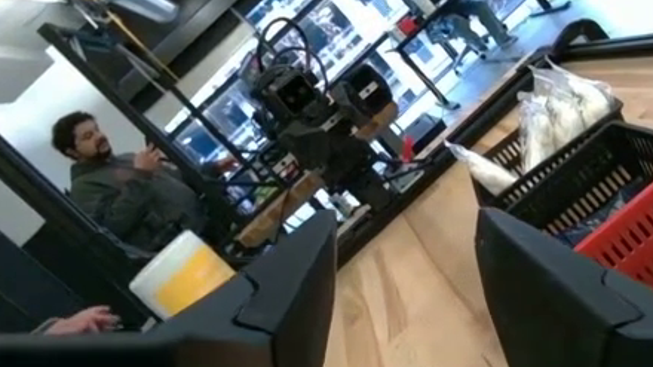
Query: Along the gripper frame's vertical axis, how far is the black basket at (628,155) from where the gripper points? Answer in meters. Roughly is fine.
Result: You'd move 0.08 m down.
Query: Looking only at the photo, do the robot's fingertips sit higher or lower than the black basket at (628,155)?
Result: In the photo, the robot's fingertips appear lower than the black basket at (628,155).
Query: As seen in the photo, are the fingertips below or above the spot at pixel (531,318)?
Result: In the photo, the fingertips are above the spot at pixel (531,318).
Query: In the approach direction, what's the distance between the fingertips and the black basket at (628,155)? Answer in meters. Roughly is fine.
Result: Still 0.28 m.
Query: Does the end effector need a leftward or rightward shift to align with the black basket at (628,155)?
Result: Right!
